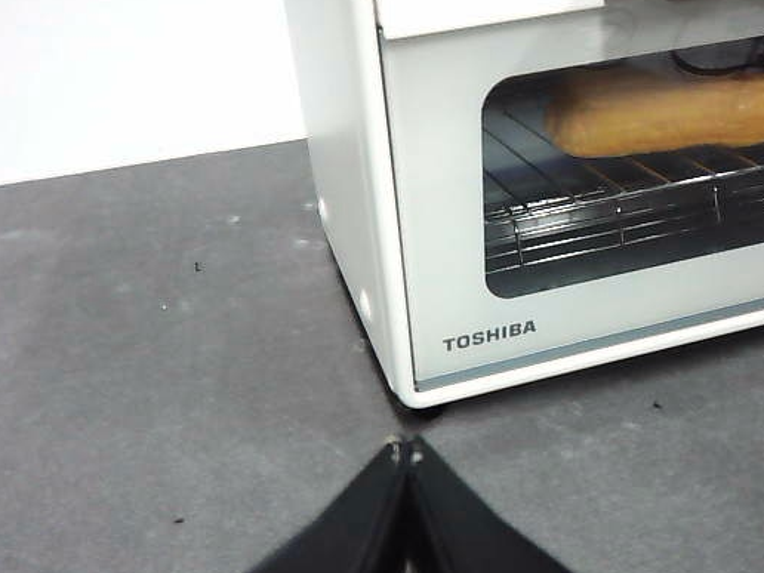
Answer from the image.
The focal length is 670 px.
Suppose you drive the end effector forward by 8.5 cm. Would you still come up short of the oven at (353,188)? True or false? true
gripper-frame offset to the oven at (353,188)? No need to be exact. 2 cm to the left, 3 cm up, 17 cm forward
